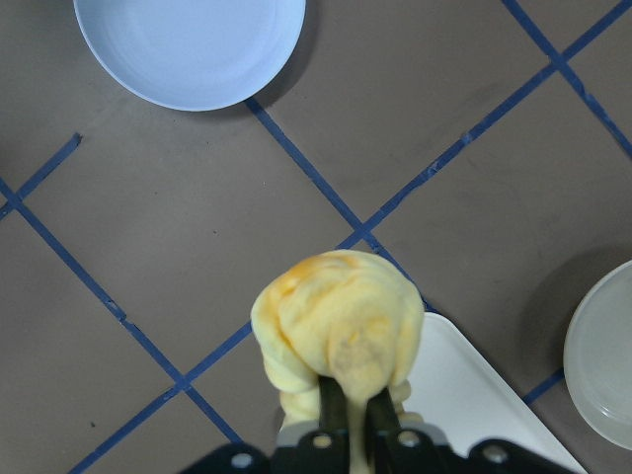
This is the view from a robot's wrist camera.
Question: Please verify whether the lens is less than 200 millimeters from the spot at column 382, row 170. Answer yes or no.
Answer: no

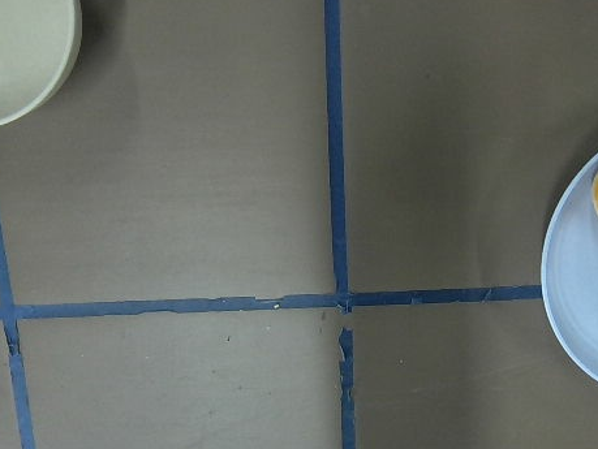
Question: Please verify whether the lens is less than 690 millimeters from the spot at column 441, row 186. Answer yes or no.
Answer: yes

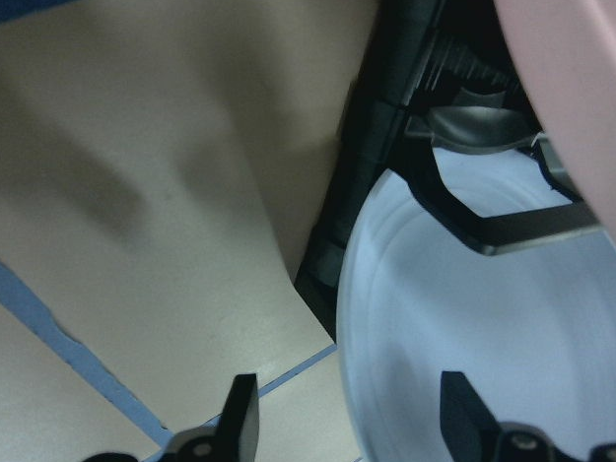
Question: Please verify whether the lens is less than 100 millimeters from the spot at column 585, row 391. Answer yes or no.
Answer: no

